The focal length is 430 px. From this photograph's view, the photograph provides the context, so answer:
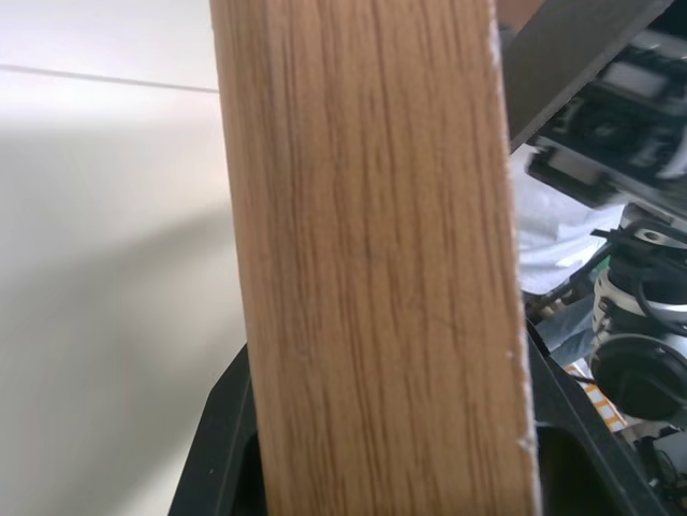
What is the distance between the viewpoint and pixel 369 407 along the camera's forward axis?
5.6cm

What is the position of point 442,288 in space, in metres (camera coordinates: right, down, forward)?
(0.013, 0.004, 0.055)

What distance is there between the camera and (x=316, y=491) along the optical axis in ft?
0.189

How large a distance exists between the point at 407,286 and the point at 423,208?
1.0 cm

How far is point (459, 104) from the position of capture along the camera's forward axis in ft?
0.180

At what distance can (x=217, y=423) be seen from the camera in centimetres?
6.8

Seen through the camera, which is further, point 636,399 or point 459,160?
point 636,399

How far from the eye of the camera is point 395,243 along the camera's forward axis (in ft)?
0.183

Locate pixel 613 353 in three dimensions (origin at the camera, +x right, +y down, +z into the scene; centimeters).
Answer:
(19.1, 6.6, 29.6)

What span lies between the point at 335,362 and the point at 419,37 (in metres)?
0.044

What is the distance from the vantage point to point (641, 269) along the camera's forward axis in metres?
0.273

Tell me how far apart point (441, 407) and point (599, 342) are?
0.311 metres

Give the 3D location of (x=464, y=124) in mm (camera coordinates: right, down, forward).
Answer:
(16, -18, 55)

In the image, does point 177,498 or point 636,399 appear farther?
point 636,399

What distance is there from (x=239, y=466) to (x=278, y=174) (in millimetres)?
42

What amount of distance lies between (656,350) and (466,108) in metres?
0.306

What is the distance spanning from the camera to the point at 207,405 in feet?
0.233

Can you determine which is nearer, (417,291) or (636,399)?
(417,291)

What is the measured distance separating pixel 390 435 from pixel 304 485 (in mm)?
14

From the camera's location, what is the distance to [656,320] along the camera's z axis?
0.901ft

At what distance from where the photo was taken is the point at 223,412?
0.069 m
